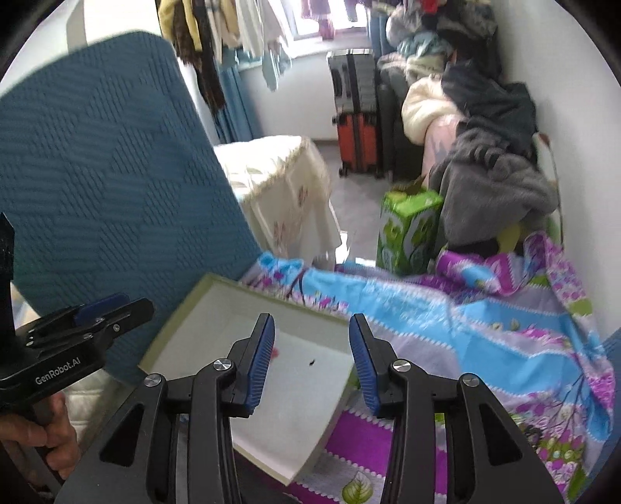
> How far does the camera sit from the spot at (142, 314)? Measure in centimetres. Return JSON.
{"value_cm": 13.7}
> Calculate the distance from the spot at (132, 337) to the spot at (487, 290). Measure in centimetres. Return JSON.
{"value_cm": 65.2}
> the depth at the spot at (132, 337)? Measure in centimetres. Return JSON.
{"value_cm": 23.5}
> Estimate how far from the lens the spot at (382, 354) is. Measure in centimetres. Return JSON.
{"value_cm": 8.5}
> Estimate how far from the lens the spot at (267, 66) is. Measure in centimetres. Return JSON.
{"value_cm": 112.5}
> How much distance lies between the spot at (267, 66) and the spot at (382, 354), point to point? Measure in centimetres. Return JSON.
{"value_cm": 165.3}
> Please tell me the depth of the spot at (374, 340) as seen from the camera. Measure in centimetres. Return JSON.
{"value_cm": 9.5}
